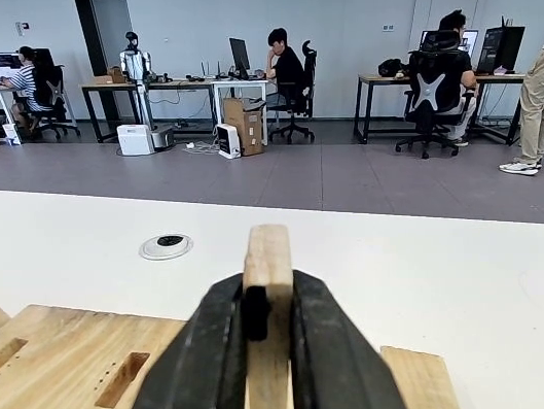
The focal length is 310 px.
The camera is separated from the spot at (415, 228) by 39.8 cm.
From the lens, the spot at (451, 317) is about 25.8 cm away.
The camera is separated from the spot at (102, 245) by 39.1 cm.
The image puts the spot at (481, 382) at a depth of 20.0 cm.
